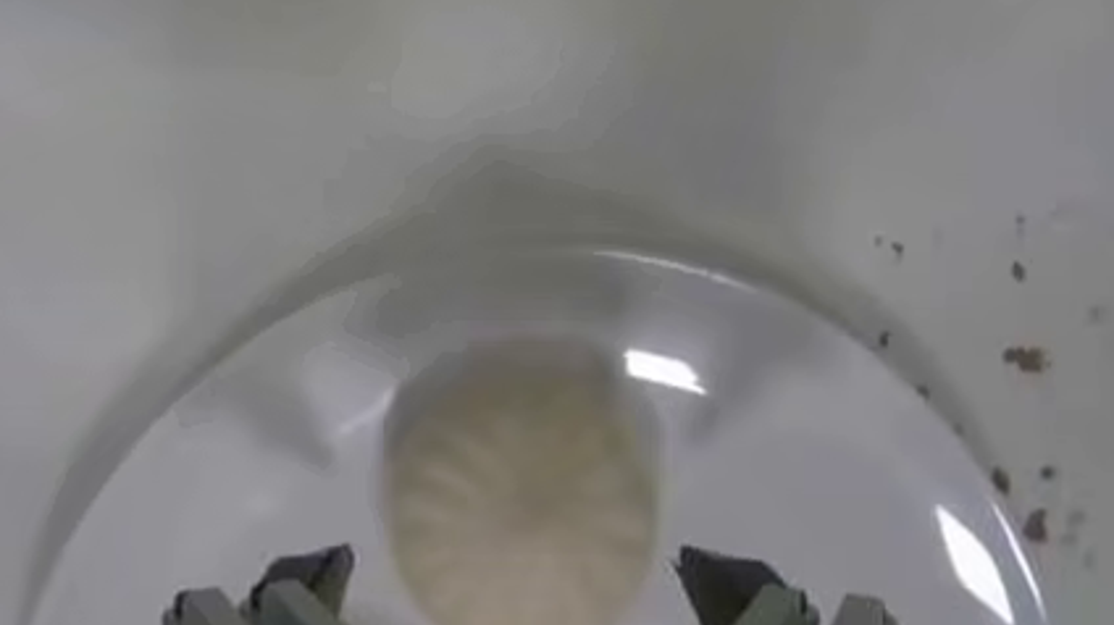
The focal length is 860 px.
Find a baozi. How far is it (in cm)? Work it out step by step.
Position in the image: (521, 492)
Endpoints: (382, 489), (658, 489)
Apparent size = 658 - 382 = 276 px
Physical size ≈ 8.5 cm
Distance from the camera = focal length · physical size / apparent size = 860 · 8.5 / 276 = 26.5 cm
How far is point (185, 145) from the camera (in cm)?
26.6
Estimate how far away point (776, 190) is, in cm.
27.9
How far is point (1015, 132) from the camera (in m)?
0.286
